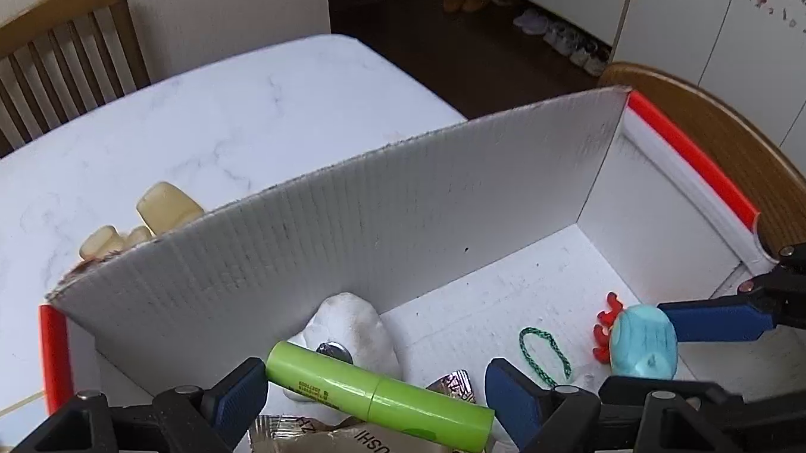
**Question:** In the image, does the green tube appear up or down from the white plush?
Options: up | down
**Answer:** down

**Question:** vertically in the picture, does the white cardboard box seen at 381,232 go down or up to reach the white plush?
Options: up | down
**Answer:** down

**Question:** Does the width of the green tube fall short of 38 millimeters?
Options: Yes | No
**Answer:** Yes

